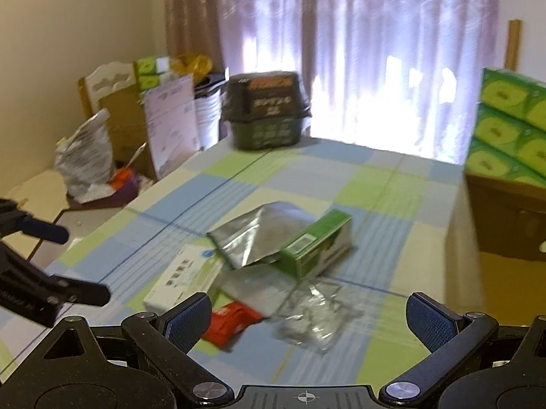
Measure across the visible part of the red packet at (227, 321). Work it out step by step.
True size ≈ 3.6 cm
Edge pixels: (218, 309), (239, 335)
Apparent size = √((239 - 218)² + (335 - 309)²) = 33 px
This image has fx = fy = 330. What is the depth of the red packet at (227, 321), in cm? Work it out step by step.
Depth = focal length · true size / apparent size = 330 · 3.6 / 33 = 36.0 cm
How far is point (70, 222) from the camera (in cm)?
84.9
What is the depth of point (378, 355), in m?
0.33
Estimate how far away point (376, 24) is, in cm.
132.1
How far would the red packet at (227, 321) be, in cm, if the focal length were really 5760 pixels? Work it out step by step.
Depth = focal length · true size / apparent size = 5760 · 3.6 / 33 = 628.4 cm
